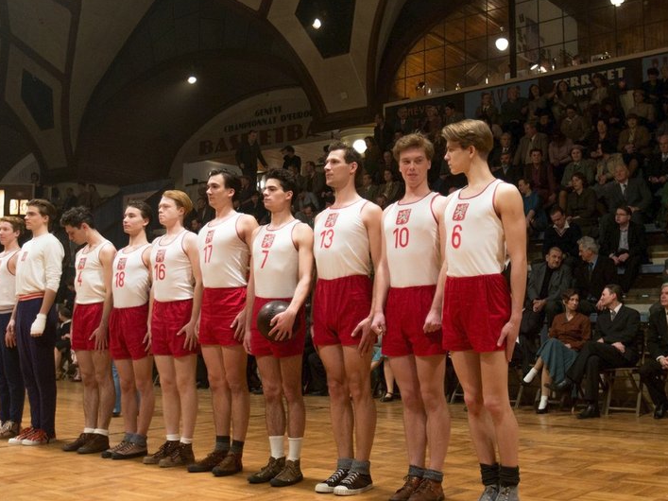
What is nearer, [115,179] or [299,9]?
[299,9]

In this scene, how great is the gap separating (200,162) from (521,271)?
69.4 feet

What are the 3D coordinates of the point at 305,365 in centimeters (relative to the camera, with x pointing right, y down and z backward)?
(-39, 157, -1114)

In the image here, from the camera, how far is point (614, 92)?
12.4 metres

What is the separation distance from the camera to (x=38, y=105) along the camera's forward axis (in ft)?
73.8

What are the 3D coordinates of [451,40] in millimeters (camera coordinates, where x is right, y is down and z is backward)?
(2397, -4304, -16683)

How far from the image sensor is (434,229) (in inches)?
166

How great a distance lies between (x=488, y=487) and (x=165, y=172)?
2223 cm

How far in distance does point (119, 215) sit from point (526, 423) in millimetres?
15595

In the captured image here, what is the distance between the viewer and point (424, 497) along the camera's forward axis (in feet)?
13.4

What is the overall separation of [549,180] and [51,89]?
1508 centimetres

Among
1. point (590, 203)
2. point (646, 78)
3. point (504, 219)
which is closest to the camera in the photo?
point (504, 219)

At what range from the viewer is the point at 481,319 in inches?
151

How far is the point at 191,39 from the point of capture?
20.3 meters

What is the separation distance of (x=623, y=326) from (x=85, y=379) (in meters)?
5.49

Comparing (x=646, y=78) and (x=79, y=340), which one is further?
(x=646, y=78)

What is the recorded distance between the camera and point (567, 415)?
8425mm

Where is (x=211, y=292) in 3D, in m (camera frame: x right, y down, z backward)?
(-0.78, 0.27, -5.18)

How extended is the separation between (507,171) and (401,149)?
8.33 metres

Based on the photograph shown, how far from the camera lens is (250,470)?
5.24 metres

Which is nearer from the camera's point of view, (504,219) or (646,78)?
(504,219)

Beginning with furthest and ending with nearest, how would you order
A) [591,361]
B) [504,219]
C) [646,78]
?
[646,78], [591,361], [504,219]

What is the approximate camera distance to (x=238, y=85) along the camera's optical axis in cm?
2241
